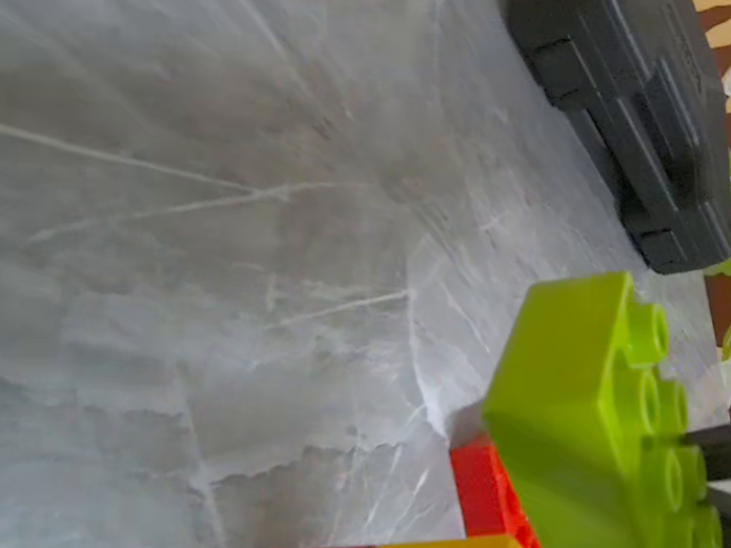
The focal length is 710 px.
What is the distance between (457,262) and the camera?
300 mm

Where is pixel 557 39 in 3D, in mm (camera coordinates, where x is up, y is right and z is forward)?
(119, 104, 370)

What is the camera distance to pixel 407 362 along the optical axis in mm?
262

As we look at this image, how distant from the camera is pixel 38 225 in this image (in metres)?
0.18

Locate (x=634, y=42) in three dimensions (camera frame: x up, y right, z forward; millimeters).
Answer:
(118, 145, 360)

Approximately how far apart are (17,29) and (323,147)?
0.09 metres

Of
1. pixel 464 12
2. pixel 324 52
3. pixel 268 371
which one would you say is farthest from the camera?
pixel 464 12

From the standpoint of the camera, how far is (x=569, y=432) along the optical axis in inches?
3.83

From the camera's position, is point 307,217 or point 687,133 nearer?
point 307,217

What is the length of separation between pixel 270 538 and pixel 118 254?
0.08 metres

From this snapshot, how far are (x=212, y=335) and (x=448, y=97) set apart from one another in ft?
0.55

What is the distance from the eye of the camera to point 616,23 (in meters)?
0.35

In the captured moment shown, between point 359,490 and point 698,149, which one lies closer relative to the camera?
point 359,490

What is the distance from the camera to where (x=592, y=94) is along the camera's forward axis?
1.267 feet

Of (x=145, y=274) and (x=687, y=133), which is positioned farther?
(x=687, y=133)

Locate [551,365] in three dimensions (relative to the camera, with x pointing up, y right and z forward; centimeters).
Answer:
(-1.3, 2.8, 10.3)

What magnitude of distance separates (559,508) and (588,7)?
1.004ft

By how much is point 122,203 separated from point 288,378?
2.46 inches

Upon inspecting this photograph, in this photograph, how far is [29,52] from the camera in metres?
0.18

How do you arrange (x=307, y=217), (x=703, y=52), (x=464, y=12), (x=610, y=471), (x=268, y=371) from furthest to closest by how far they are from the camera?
(x=703, y=52) > (x=464, y=12) > (x=307, y=217) > (x=268, y=371) > (x=610, y=471)

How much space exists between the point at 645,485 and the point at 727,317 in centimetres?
64.6

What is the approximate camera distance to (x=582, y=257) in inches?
15.95

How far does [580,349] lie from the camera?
10.2 cm
